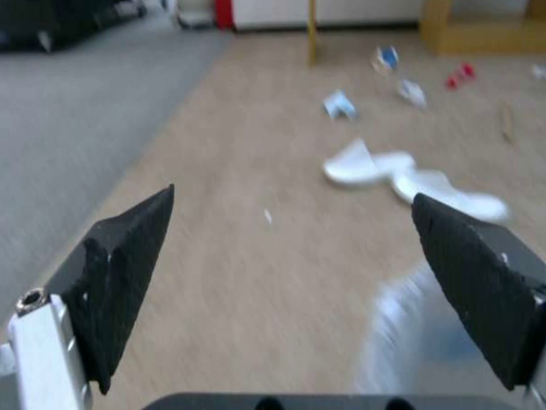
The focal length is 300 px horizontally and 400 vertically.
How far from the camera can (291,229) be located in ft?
2.306

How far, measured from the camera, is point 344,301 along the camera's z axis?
1.838ft

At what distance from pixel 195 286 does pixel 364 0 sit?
5.993 feet

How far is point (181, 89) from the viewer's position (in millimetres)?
1405

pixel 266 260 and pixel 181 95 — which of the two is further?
pixel 181 95

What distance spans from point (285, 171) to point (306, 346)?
44.3 centimetres

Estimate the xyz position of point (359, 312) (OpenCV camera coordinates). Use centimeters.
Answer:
(16.0, 14.8, 54.4)

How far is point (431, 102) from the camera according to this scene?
1.125m

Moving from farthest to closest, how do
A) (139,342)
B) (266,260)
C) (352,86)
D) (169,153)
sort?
1. (352,86)
2. (169,153)
3. (266,260)
4. (139,342)

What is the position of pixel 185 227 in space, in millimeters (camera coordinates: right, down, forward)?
(-215, 42, 730)

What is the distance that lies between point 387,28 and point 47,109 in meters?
1.966

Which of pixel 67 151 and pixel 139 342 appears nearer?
pixel 139 342

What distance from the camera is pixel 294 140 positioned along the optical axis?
98.9cm

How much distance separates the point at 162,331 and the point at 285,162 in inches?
20.06

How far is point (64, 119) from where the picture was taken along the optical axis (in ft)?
4.141

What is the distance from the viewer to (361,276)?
597 millimetres

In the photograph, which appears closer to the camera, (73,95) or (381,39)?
(73,95)

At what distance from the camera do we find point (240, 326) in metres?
0.542

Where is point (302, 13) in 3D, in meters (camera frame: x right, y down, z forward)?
(0.199, -0.954, 1.945)

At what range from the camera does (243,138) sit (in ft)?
3.344

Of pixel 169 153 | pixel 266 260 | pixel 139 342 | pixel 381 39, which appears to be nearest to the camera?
pixel 139 342

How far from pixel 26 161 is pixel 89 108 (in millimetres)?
372

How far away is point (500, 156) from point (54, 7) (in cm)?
245.7
